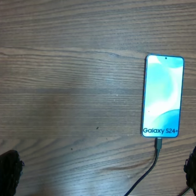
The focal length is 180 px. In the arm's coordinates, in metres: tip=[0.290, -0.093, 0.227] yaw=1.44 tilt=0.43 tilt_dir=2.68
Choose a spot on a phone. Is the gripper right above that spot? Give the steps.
Phone: pixel (163, 96)
Spot straight below the gripper: (87, 110)
Gap right in the image ≈ 0.143 m
Gap up in the image ≈ 0.027 m
Image right, in the arm's axes = (cos(yaw), sin(yaw)) = (cos(1.44), sin(1.44)) = (0.130, 0.991)
Image up, in the arm's axes = (-sin(yaw), cos(yaw)) = (-0.991, 0.130)
Move = gap right × image right + gap up × image up = 0.143 × (0.130, 0.991) + 0.027 × (-0.991, 0.130) = (-0.008, 0.145) m
Goal = tip + move = (0.290, -0.093) + (-0.008, 0.145) = (0.282, 0.052) m
Length of the move = √((-0.008)² + 0.145²) = 0.145 m
Lined up (within 0.02 m)? 0.145 ≥ 0.02, so no
